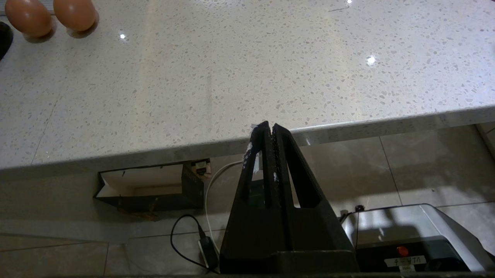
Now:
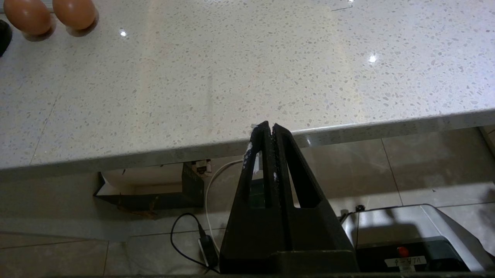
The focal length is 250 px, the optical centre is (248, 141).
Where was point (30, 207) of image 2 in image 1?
[30, 209]
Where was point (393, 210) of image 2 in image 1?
[393, 210]
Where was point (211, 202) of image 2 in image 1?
[211, 204]
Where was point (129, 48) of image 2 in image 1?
[129, 49]
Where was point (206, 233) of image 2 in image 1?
[206, 234]
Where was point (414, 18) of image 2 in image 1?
[409, 18]
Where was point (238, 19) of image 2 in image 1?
[237, 20]
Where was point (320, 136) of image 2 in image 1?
[318, 134]
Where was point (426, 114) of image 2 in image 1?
[422, 112]
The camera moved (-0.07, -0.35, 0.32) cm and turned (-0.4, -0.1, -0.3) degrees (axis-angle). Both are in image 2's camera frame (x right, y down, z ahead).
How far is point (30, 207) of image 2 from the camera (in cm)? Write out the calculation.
Same point in image 1: (30, 209)
Lens distortion: small
Corrected for the turn = (30, 209) rotated by (0.4, 0.1, 0.3) degrees = (31, 206)
Disparity in x = 31 − 30 = 1 px, too small to triangulate
Estimated depth ≈ 68.7 cm
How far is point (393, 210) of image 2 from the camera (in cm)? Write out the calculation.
Same point in image 1: (393, 210)
Lens distortion: small
Corrected for the turn = (393, 210) rotated by (0.4, 0.1, 0.3) degrees = (393, 209)
Disparity in y = 209 − 210 = -1 px, too small to triangulate
Estimated depth ≈ 76.9 cm
